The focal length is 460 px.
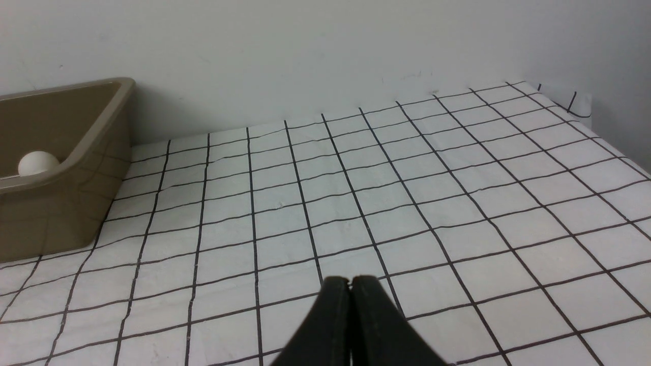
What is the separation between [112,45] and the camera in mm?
522

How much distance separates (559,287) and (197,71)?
1.459 feet

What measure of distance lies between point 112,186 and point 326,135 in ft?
0.777

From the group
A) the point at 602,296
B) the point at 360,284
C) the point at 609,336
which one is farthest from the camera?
the point at 602,296

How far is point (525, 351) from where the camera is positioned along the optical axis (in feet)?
0.909

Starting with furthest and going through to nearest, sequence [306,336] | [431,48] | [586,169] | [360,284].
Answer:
[431,48]
[586,169]
[360,284]
[306,336]

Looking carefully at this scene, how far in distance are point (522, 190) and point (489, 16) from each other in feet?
0.840

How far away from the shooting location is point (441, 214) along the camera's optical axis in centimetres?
39.4

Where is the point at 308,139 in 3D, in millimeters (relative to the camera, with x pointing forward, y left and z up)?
(543, 31, 62)

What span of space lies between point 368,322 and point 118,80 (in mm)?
524

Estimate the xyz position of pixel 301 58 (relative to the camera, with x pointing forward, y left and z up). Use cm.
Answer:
(55.4, 4.1, 15.9)

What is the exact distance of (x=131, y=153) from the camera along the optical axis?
571 mm

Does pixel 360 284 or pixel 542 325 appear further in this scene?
pixel 542 325

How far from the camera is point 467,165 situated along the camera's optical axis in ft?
1.483

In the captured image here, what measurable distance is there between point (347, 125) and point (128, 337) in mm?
339

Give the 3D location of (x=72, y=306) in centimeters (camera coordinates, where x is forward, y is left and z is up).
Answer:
(35.8, 20.3, -8.9)

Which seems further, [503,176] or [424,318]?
[503,176]

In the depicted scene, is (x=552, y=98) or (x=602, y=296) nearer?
(x=602, y=296)

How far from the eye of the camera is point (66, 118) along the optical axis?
537 millimetres

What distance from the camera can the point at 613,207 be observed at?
0.373 meters

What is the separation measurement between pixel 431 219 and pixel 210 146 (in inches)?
11.78

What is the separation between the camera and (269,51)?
54.5 cm

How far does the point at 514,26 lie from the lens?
1.853 feet
